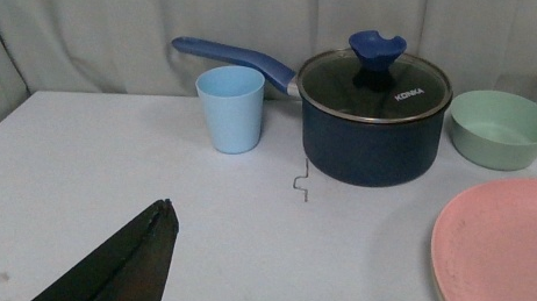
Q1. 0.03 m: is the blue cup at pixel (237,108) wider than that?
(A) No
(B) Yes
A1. (B)

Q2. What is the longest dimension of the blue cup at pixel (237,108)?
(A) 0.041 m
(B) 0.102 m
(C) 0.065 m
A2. (B)

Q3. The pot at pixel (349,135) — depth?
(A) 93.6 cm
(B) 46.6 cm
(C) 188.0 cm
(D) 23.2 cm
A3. (B)

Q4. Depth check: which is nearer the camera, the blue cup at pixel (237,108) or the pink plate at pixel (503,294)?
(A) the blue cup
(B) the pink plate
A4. (B)

